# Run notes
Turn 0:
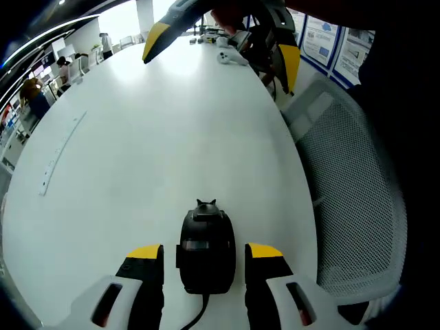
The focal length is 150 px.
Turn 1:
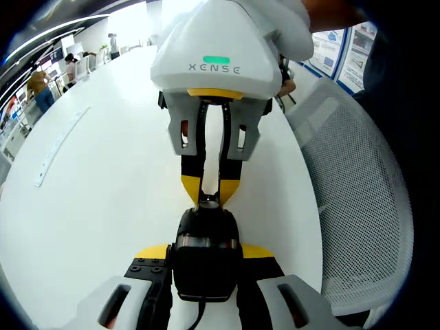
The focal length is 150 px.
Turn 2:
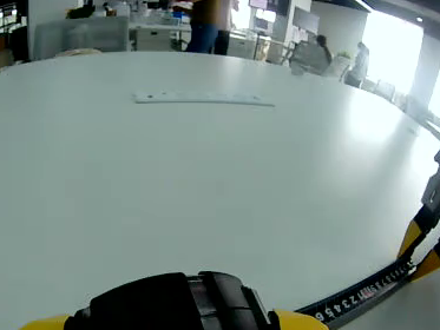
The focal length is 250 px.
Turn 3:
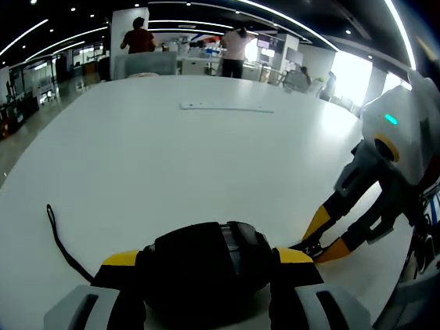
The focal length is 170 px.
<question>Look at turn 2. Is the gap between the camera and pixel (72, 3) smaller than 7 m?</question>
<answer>Yes.</answer>
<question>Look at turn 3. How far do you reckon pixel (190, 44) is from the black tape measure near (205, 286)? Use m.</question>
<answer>6.565 m.</answer>
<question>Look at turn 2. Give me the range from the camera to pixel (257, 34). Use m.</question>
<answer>3.392 m.</answer>
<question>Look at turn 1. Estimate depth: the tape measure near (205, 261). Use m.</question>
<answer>0.076 m.</answer>
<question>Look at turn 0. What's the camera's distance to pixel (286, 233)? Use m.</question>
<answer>0.180 m.</answer>
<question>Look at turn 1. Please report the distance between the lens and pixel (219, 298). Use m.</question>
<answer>0.073 m.</answer>
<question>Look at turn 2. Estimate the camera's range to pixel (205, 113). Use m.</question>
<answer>0.421 m.</answer>
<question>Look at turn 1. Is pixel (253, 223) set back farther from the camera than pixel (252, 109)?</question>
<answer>Yes.</answer>
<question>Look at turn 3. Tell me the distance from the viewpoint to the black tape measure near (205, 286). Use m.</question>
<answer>0.058 m.</answer>
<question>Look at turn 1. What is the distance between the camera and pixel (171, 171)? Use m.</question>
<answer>0.207 m.</answer>
